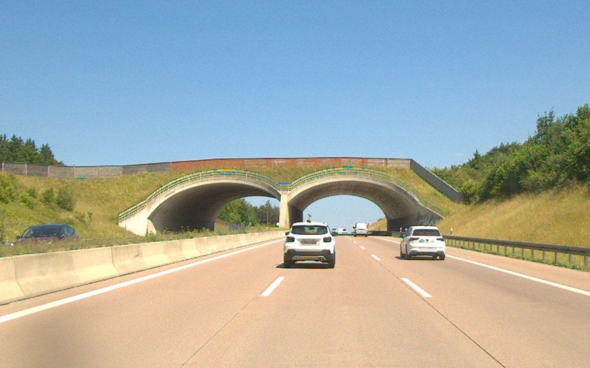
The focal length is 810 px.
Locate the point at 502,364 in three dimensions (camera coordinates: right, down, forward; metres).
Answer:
(2.24, 1.87, 8.57)

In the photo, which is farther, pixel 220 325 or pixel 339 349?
pixel 220 325

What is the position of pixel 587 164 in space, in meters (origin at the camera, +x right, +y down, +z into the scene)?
(22.86, -1.48, 62.00)

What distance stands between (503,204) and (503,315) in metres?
67.1

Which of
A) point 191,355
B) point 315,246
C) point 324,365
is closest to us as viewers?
point 324,365

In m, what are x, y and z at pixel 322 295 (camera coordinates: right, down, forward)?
(0.58, 2.22, 16.74)

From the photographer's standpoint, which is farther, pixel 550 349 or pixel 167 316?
pixel 167 316

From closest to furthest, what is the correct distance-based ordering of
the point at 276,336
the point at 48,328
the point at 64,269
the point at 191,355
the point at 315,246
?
the point at 191,355 < the point at 276,336 < the point at 48,328 < the point at 64,269 < the point at 315,246

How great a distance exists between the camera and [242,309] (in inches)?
554

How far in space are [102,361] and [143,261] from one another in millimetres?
17700

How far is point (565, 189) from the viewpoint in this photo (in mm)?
62156

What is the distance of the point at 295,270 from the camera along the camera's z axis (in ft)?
83.6

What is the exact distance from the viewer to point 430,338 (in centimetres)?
1055

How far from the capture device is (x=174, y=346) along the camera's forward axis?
32.2 ft

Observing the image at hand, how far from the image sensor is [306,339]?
10.4m

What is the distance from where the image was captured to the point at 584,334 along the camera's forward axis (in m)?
10.9

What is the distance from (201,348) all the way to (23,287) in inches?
306

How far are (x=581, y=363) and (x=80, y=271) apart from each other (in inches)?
558

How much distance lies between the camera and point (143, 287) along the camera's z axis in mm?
18765

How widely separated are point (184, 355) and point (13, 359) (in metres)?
1.84

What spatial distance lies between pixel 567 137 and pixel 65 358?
6807 cm

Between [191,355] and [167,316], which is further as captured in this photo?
[167,316]

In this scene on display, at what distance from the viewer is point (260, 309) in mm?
14130
